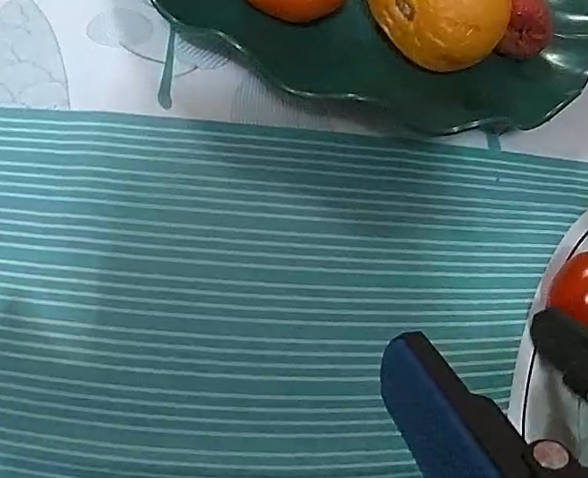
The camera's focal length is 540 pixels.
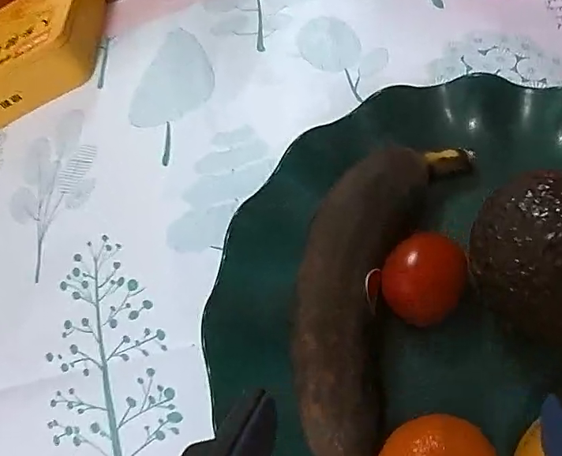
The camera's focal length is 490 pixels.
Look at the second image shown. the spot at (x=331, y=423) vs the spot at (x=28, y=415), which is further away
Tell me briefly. The spot at (x=28, y=415), by depth.
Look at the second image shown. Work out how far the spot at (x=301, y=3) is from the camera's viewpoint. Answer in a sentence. It's 30.4 cm away.
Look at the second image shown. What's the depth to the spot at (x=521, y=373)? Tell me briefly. About 17.3 cm from the camera.
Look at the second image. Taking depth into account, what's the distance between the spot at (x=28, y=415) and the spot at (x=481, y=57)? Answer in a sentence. My estimate is 32.4 cm.
